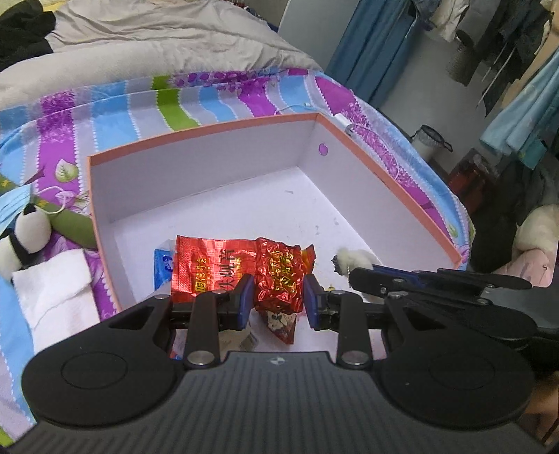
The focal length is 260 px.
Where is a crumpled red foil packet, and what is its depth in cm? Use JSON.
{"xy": [277, 279], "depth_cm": 15.7}
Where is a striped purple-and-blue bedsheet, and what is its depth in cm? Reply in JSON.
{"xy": [115, 104], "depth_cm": 41.1}
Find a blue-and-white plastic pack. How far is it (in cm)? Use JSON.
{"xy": [162, 262], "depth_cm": 27.1}
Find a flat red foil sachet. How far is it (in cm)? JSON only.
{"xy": [206, 269], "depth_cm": 16.1}
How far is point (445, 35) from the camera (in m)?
0.978
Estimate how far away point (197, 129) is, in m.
0.290
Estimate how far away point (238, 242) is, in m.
0.172
